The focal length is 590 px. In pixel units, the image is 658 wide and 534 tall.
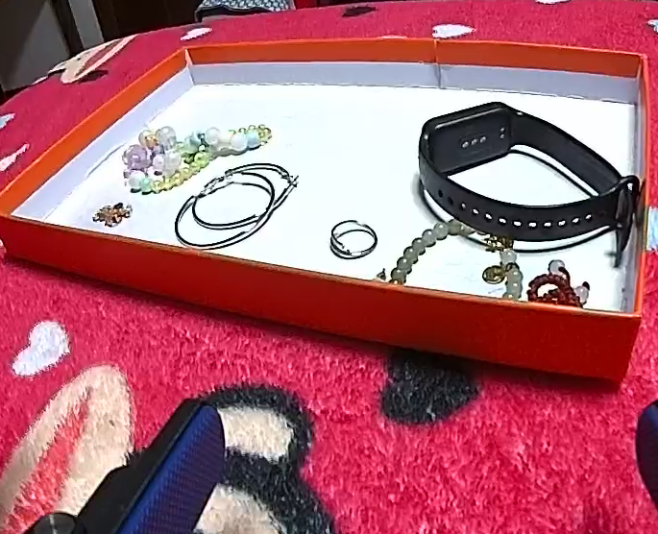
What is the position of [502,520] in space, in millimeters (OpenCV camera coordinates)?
(43, 66, 138)

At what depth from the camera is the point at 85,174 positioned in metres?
0.330

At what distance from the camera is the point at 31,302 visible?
0.838ft

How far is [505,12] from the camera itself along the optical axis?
1.378ft

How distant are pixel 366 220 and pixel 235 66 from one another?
0.637ft

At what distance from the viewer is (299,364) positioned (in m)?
0.194

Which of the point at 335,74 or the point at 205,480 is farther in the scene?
the point at 335,74

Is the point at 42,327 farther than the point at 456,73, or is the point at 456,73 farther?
the point at 456,73

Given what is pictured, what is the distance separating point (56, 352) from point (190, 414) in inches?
5.76

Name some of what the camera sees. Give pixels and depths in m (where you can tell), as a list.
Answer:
- green bead bracelet (445, 243)
- black smart band (522, 185)
- small red trinket (555, 288): 0.181 m
- small gold charm (113, 216): 0.289 m
- pastel bead bracelet (185, 157)
- orange tray (339, 301): 0.182 m

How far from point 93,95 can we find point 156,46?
10.5cm

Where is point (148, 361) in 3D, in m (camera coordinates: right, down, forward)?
(-0.068, 0.035, 0.210)

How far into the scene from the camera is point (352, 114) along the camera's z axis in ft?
1.037

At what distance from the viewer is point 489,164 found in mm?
255

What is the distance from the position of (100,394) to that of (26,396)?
0.038 metres

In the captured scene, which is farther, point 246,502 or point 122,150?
point 122,150

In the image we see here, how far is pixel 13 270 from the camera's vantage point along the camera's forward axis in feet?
0.920

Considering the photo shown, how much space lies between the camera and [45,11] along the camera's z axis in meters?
2.346
